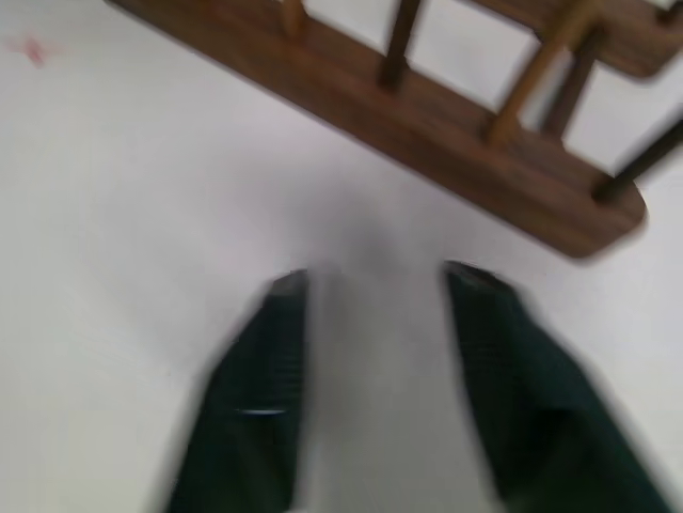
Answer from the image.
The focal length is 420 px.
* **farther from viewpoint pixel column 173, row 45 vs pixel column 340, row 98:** pixel column 173, row 45
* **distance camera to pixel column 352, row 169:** 15 cm
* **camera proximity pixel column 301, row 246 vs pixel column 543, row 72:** pixel column 543, row 72
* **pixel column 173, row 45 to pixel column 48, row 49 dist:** 5 cm
